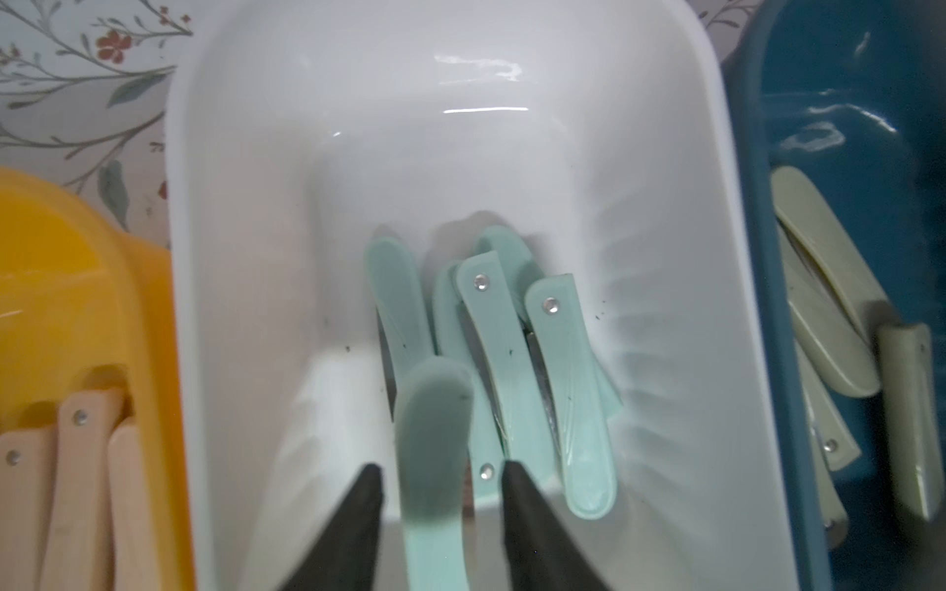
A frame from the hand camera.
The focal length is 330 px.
fingertip distance (the yellow bin at 86,304):
7 inches.
finger alignment to the blue bin at 835,68:
Right 6 inches, then up 4 inches.
the blue bin at 835,68 distance along gripper axis:
4 inches.
